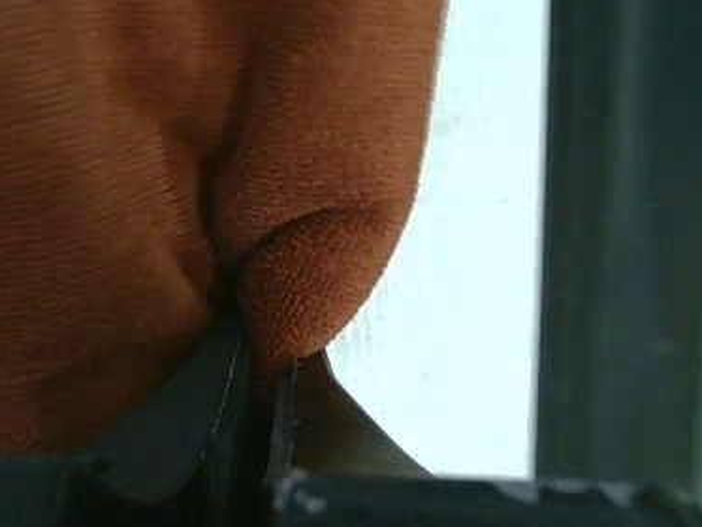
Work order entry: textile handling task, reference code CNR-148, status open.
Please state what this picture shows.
The picture shows a close view of folded, reddish-brown textured fabric gathered at dark gripper fingers, beside a bright white area and a dark vertical band.
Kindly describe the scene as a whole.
A reddish-brown fabric with a fine, ridged texture fills much of the left side and is gathered into folds near the dark gripper fingers at the bottom. To its right is a very bright white area, bordered by a dark, greenish-grey vertical band along the right edge.
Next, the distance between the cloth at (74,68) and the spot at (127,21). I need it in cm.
1.2 cm
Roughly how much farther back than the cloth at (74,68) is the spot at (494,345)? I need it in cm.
12.3 cm
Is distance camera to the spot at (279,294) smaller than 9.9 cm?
no
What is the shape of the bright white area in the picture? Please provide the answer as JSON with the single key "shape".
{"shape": "a tall vertical strip with a curved left edge and a straight right edge"}
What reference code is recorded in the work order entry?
The recorded reference code is CNR-148.
